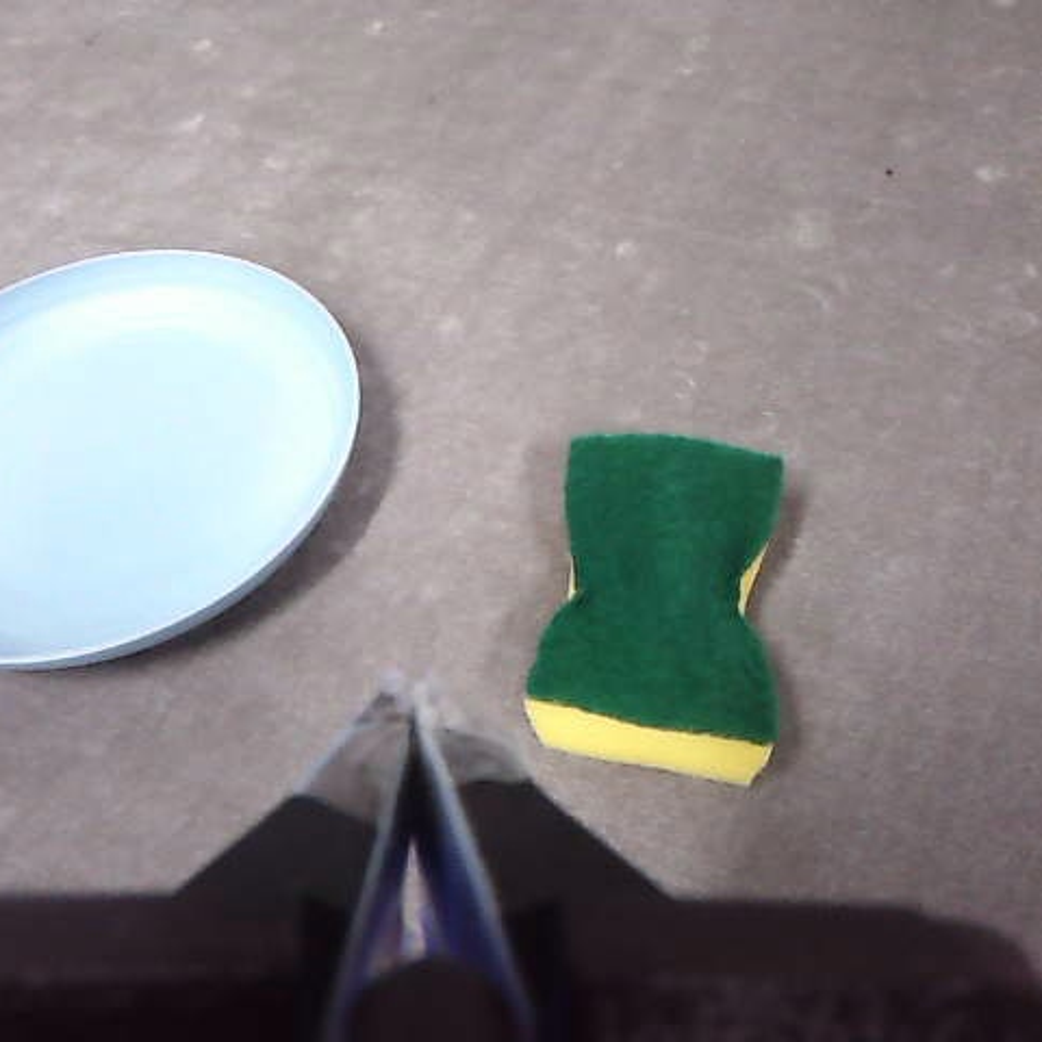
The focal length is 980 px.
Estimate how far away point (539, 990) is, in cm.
6.6
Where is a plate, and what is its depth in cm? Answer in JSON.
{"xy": [100, 454], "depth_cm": 38.5}
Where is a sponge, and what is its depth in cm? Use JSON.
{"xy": [650, 674], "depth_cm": 26.9}
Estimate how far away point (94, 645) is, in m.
0.305
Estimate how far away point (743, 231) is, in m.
0.423
